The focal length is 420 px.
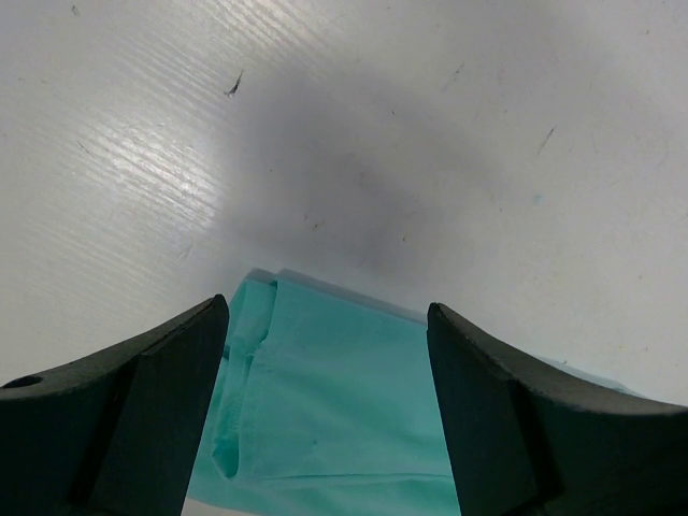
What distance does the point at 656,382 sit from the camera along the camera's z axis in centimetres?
31.9

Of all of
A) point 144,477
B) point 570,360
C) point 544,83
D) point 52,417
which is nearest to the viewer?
point 52,417

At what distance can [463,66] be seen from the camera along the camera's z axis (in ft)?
0.680

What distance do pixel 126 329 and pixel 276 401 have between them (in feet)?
0.317

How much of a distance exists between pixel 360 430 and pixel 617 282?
196 millimetres

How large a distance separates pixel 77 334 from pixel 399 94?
21.7 centimetres

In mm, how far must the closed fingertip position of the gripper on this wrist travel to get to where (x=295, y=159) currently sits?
96

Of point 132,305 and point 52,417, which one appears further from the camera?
point 132,305

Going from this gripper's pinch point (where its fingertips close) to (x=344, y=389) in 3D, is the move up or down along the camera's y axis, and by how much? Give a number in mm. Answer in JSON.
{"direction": "down", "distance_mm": 64}

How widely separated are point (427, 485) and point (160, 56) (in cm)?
32.3

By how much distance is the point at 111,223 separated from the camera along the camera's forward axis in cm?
21.2

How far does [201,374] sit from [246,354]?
12.2cm

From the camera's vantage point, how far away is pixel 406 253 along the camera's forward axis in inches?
9.58

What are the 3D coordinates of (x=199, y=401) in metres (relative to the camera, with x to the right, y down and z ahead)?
(-0.042, 0.041, 0.123)

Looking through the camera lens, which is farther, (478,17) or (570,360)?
(570,360)

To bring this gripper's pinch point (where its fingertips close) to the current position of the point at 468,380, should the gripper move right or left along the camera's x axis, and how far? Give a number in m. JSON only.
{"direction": "right", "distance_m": 0.037}

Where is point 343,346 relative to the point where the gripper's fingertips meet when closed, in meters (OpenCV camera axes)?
(0.007, 0.034, 0.105)

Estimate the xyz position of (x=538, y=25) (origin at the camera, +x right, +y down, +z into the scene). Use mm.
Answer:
(96, -116, 205)

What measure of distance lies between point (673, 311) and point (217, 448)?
32.1 centimetres

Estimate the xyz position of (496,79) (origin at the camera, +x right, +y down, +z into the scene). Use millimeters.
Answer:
(78, -92, 212)

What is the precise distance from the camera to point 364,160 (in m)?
0.219

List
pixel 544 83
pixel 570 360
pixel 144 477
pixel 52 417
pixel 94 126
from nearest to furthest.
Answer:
1. pixel 52 417
2. pixel 144 477
3. pixel 94 126
4. pixel 544 83
5. pixel 570 360

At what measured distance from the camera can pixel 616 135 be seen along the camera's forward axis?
23.4 centimetres

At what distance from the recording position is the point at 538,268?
0.261 m

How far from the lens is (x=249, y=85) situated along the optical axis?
196 mm

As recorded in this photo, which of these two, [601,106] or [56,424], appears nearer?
[56,424]

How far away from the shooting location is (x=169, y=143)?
0.660 ft
